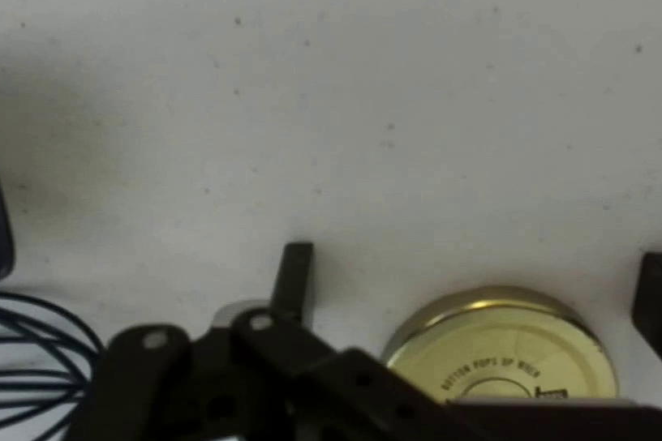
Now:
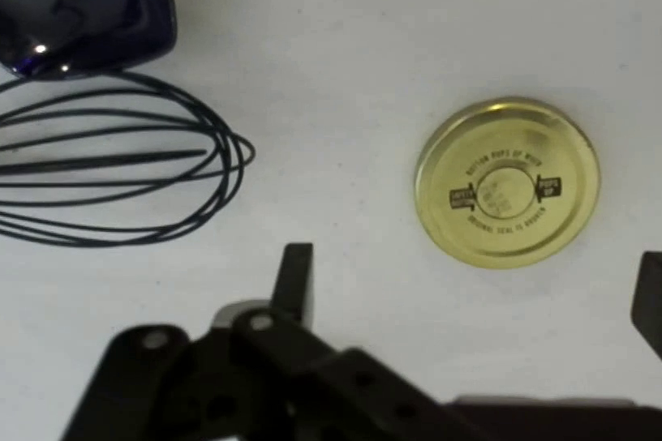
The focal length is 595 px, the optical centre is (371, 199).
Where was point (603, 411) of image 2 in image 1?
on the gripper
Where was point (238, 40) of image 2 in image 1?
[131, 225]
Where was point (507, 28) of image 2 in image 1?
[486, 204]
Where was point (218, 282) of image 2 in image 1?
out of view
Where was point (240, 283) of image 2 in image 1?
out of view
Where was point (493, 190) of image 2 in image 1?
hidden
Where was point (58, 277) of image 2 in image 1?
out of view
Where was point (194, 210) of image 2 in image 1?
hidden
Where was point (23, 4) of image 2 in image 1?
out of view
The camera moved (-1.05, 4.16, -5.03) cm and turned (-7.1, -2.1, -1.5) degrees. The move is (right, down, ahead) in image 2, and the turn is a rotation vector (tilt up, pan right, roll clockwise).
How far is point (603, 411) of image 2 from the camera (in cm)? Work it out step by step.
In image 1: it moves with the camera, so can't triangulate
Estimated depth ~ 9.5 cm
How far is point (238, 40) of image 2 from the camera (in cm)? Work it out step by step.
In image 1: (131, 225)
Lens distortion: small
Without the rotation = (131, 225) rotated by (7.1, 2.1, 1.5) degrees = (156, 145)
Parallax in y = 145 - 40 = 105 px
Pixels from centre = 145 - 199 = -54 px
Depth = (focal length * move down - pixels from centre * move ahead) / parallax = (595 * 4.16 - (-54) * (-5.03)) / 105 = (2475.2 - 271.62) / 105 = 2203.58 / 105 = 21.0 cm
